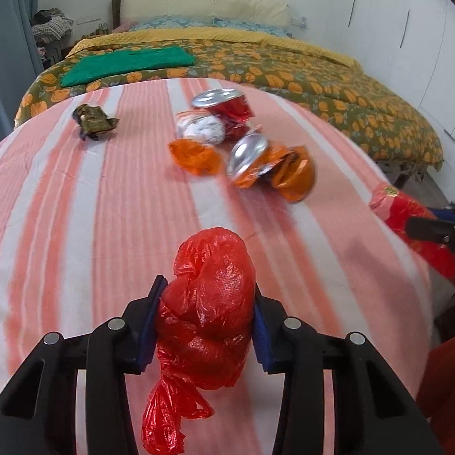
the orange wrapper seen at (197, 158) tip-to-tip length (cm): 5
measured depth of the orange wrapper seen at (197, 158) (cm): 20
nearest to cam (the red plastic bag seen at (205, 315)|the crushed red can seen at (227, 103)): red plastic bag
